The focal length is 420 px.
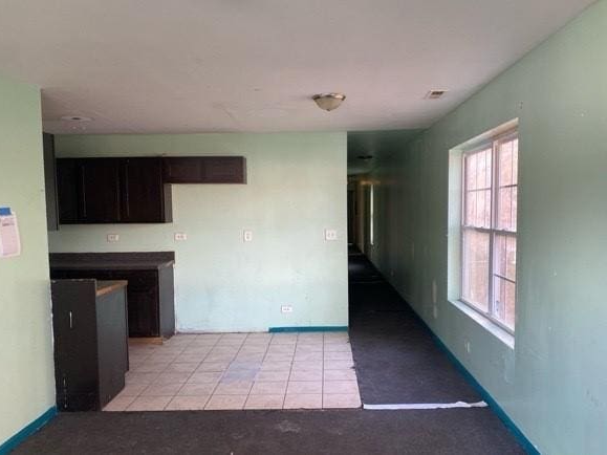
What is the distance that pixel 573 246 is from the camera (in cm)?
191

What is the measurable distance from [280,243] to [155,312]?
1.53 meters

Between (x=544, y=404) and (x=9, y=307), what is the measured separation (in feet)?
10.3

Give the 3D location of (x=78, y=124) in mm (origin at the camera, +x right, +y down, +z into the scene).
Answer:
(-2227, -1021, 4188)

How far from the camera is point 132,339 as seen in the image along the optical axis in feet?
14.8

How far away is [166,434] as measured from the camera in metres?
2.70

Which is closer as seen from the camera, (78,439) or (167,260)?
(78,439)

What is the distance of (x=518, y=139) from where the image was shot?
97.5 inches

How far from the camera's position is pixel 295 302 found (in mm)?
4875

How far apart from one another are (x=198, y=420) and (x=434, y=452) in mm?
1539

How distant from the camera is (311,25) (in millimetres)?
1926

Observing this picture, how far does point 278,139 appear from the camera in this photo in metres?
4.77

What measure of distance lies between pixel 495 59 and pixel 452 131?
1325 mm

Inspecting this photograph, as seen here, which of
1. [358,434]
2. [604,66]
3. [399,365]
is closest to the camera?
[604,66]

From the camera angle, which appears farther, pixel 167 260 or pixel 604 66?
pixel 167 260

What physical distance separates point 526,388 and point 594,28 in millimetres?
1867

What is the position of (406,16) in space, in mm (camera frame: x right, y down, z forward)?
(452, -929, 1828)

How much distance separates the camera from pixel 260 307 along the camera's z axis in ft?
16.0

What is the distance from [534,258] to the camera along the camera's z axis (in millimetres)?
2282

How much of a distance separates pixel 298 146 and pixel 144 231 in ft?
6.63

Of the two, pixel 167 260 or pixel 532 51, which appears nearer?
pixel 532 51

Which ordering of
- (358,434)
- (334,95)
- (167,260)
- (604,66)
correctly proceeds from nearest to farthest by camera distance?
1. (604,66)
2. (358,434)
3. (334,95)
4. (167,260)

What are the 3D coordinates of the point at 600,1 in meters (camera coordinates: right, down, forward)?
(1.21, -0.92, 1.68)
